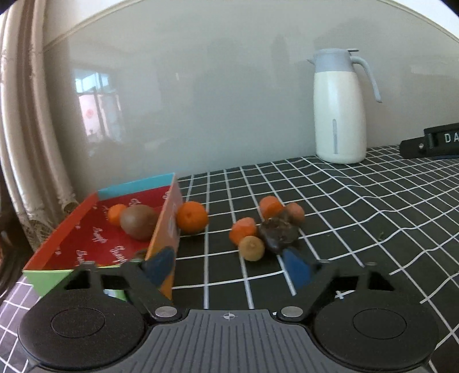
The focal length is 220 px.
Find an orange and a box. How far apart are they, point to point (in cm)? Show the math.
Orange: pixel (192, 218), depth ~ 27.0 cm
Box: pixel (85, 236), depth ~ 29.0 cm
Difference across the image ~ 19.2 cm
Depth difference = 29.0 - 27.0 = 2.0 cm
Total distance = sqrt(difference across the image**2 + depth difference**2) = sqrt(19.2**2 + 2.0**2) = 19.3 cm
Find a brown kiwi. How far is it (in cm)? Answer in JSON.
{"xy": [139, 219], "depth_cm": 26.4}
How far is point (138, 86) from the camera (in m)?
0.466
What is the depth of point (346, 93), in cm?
37.2
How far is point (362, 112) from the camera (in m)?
0.391
